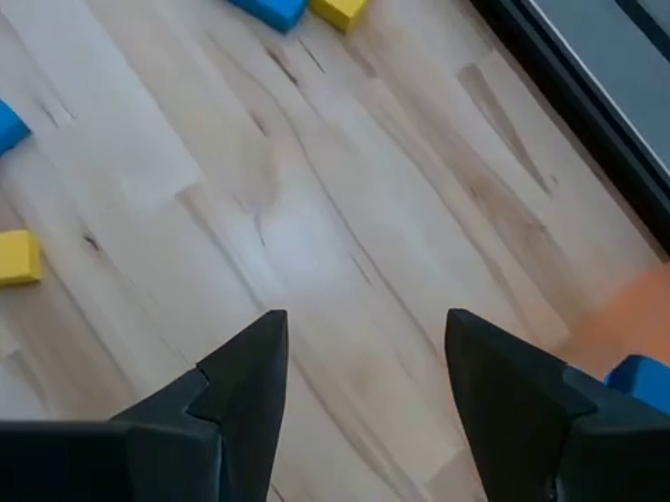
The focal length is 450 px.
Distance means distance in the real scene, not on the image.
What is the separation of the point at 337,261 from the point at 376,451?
107 millimetres

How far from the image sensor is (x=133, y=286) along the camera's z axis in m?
0.241

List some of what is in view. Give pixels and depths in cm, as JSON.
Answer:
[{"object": "blue block", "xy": [645, 379], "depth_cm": 24.9}]

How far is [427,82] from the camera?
30.4cm

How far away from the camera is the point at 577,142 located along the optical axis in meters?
0.316

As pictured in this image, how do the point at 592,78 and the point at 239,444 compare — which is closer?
the point at 239,444

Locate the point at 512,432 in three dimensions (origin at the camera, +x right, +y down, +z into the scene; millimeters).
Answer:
(29, 30, 74)

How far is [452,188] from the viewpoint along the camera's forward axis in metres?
0.290

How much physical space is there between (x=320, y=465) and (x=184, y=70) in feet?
0.795

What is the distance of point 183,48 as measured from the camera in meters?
0.277

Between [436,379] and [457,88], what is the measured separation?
19.1 centimetres

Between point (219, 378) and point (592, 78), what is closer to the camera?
point (219, 378)

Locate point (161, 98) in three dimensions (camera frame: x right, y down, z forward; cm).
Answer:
(-10.4, -9.1, 26.7)

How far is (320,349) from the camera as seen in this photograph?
0.830 ft

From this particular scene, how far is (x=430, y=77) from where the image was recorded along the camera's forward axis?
0.305 metres

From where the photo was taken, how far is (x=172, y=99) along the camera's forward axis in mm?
268

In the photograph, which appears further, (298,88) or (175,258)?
(298,88)

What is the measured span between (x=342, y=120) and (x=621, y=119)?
187 millimetres
